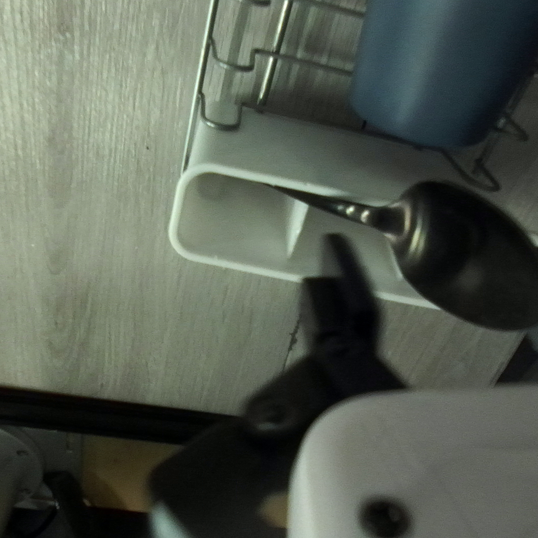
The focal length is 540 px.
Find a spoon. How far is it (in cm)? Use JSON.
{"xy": [471, 260], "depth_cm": 15.0}
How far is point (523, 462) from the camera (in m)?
0.073
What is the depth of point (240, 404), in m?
0.430
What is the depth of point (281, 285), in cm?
36.1
